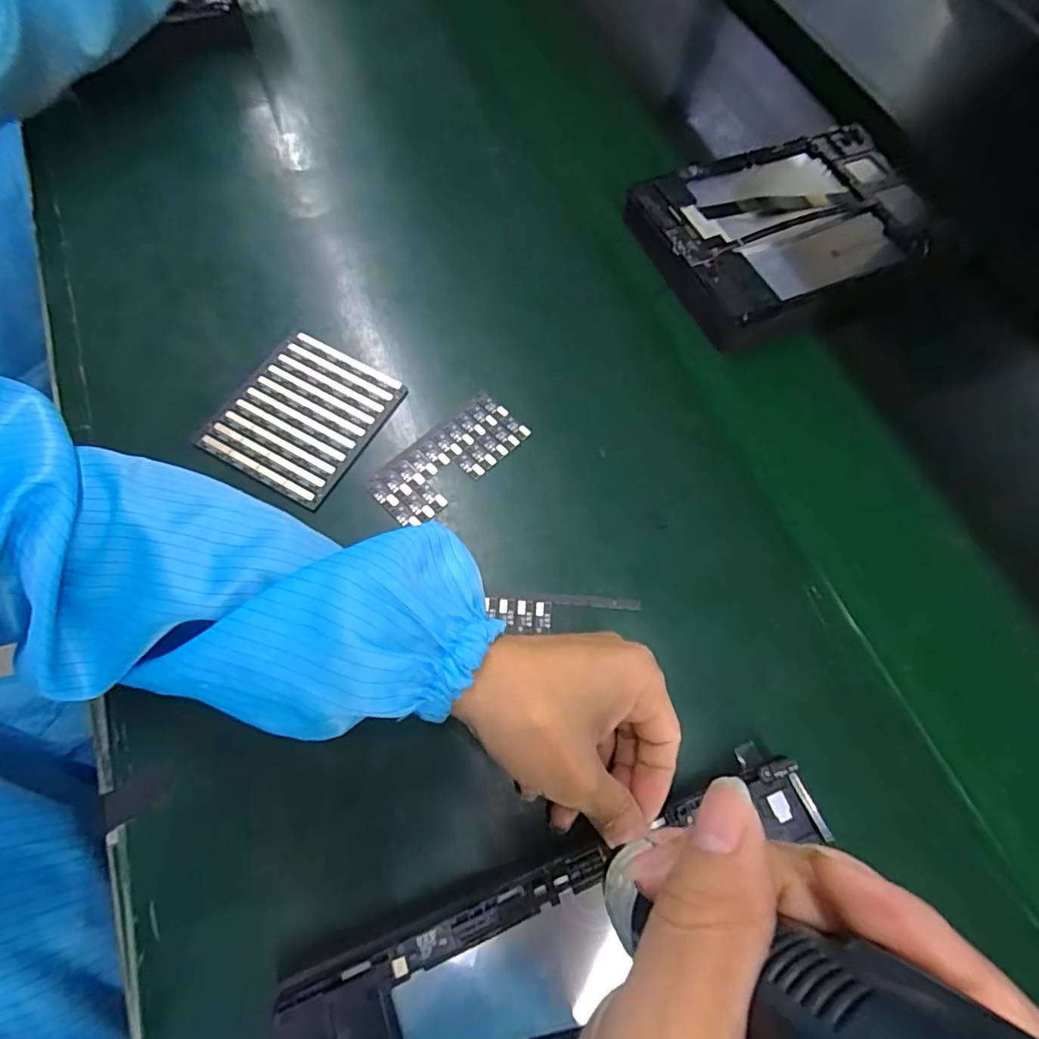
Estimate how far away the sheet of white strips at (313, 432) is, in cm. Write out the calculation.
Edges: (348, 355), (251, 478)
Actual size ≈ 9.8 cm
Apparent size = √((348 - 251)² + (478 - 355)²) = 157 px
Focal length ≈ 530 px
Distance = focal length × actual size / apparent size = 530 × 9.8 / 157 = 33.1 cm
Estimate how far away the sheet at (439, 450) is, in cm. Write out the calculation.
Edges: (387, 513), (508, 410)
Actual size ≈ 9.8 cm
Apparent size = √((508 - 387)² + (513 - 410)²) = 159 px
Distance = focal length × actual size / apparent size = 530 × 9.8 / 159 = 32.7 cm
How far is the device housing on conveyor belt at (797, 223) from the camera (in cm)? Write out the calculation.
Edges: (663, 278), (902, 177)
Actual size ≈ 20.7 cm
Apparent size = √((902 - 663)² + (278 - 177)²) = 259 px
Distance = focal length × actual size / apparent size = 530 × 20.7 / 259 = 42.4 cm
